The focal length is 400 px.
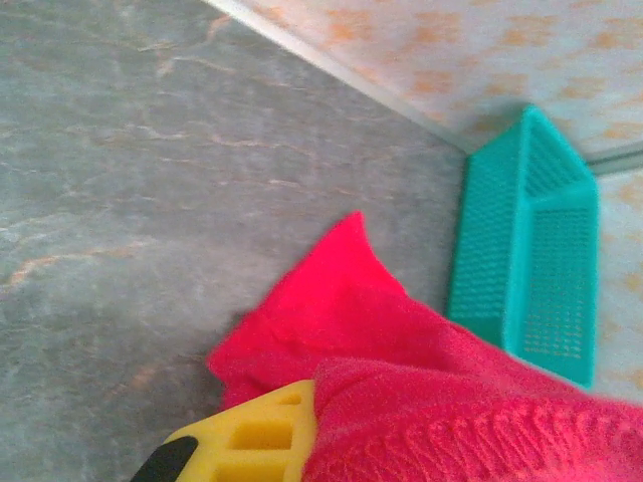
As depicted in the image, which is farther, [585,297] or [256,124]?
[585,297]

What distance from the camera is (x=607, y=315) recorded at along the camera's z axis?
0.613 m

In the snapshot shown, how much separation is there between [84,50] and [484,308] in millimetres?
478

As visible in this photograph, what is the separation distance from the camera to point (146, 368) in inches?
12.11

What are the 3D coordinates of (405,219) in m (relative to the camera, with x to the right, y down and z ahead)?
(0.115, -0.029, 0.511)

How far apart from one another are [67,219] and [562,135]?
659 millimetres

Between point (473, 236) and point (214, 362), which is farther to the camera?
point (473, 236)

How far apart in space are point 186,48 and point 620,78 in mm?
498

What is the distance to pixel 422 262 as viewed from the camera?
523 mm

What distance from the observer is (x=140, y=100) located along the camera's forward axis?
1.066 ft

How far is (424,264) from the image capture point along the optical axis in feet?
1.719

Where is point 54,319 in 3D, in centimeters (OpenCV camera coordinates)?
(-18.4, 5.5, 27.5)

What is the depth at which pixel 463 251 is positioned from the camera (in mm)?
545

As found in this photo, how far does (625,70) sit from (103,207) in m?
0.575

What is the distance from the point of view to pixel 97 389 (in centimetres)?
28.6

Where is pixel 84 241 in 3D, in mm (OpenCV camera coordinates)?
(-172, 0, 291)

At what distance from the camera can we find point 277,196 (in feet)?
1.304

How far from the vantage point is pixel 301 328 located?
0.361m

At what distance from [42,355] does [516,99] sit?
1.955ft

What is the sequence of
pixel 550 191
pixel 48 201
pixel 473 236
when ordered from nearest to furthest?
pixel 48 201 → pixel 473 236 → pixel 550 191

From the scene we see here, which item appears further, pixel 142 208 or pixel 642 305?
pixel 642 305

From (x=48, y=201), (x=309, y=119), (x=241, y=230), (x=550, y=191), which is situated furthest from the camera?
(x=550, y=191)

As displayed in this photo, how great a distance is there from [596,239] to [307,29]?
21.42 inches
